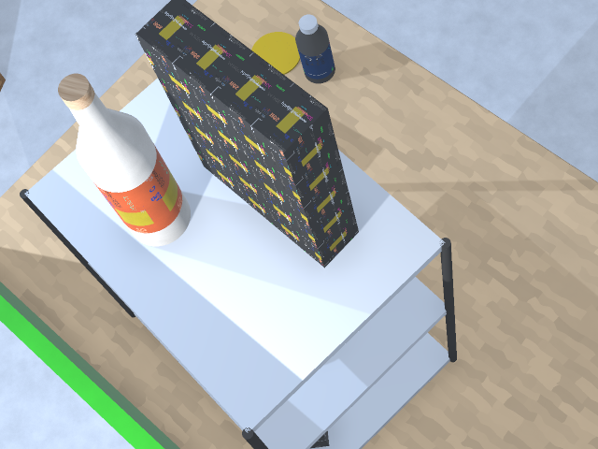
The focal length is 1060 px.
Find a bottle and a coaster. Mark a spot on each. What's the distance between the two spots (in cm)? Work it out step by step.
Bottle: at (315, 50), depth ≈ 175.3 cm
Coaster: at (277, 50), depth ≈ 188.1 cm
Offset in the image plane ≈ 6.7 cm
Depth offset = 188.1 - 175.3 = 12.8 cm
Distance = √(offset in the image plane² + depth offset²) = √(6.7² + 12.8²) = 14.4 cm
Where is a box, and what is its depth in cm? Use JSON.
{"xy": [253, 128], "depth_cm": 96.2}
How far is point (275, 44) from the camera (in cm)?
188.7
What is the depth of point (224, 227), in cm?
124.8
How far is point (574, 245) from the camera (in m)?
1.660
